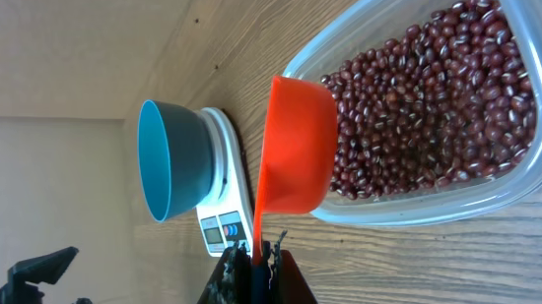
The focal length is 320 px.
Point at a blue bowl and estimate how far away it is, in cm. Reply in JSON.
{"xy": [173, 136], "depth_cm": 37.5}
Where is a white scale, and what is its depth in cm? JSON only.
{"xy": [224, 210], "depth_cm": 44.3}
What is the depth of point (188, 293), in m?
0.666
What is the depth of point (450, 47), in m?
0.169
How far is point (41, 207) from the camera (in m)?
0.977
